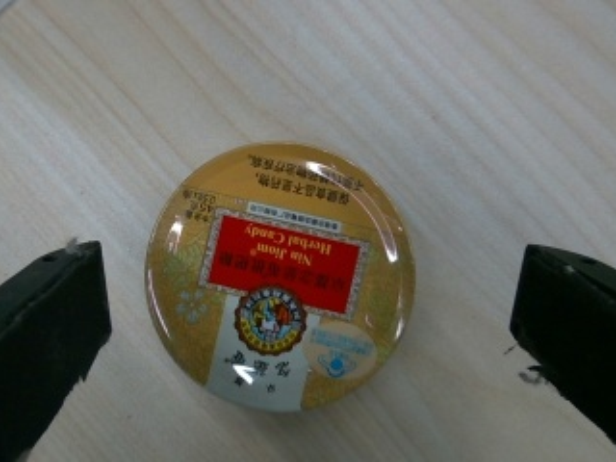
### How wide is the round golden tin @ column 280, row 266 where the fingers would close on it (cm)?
It measures about 7.2 centimetres.

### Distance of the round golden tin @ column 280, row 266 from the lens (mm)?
Estimated at 111 millimetres.

